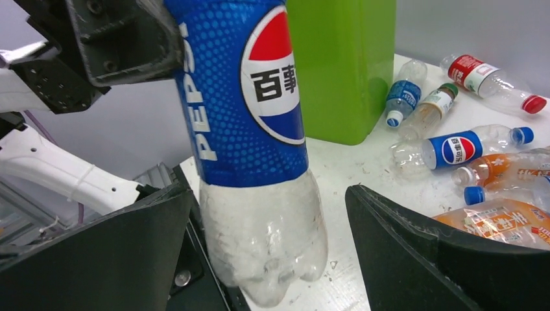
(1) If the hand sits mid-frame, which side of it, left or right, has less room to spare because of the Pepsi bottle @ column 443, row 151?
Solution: Right
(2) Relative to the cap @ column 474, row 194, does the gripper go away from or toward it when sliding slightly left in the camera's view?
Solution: Away from
